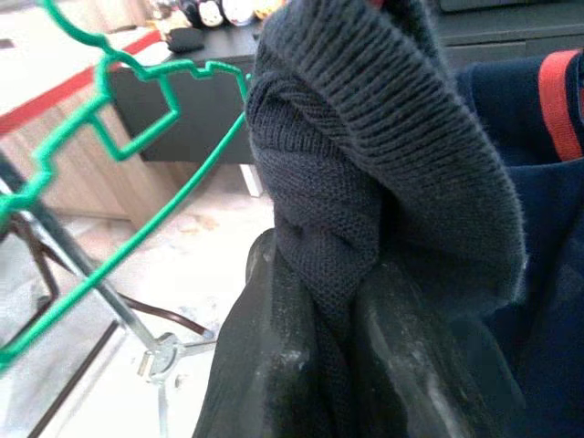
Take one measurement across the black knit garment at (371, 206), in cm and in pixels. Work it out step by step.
Real size ≈ 4.1 cm
Endpoints: (276, 228), (506, 177)
Apparent size = √((506 − 276)² + (228 − 177)²) = 236 px
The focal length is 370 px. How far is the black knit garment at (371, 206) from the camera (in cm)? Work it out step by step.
Depth = focal length × real size ÷ apparent size = 370 × 4.1 ÷ 236 = 6.4 cm
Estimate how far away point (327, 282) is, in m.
0.063
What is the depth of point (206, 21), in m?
1.121
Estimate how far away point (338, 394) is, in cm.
6.3
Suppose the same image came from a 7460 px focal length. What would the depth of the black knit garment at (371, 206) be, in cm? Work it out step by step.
Depth = focal length × real size ÷ apparent size = 7460 × 4.1 ÷ 236 = 129.6 cm
